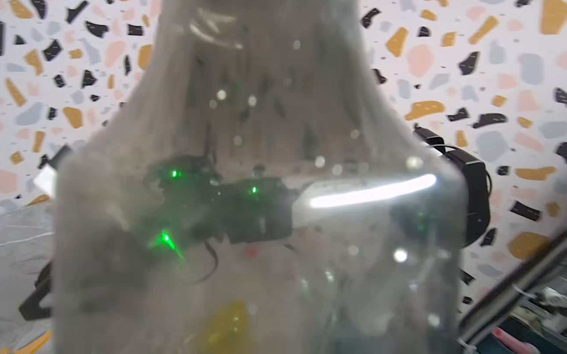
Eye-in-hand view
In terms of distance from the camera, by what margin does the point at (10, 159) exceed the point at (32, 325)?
It's 6.4 inches deeper.
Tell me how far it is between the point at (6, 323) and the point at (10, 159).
Just about 13.7 inches.
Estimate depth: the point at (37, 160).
It's about 24.4 inches away.
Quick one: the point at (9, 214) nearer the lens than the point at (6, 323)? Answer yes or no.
No
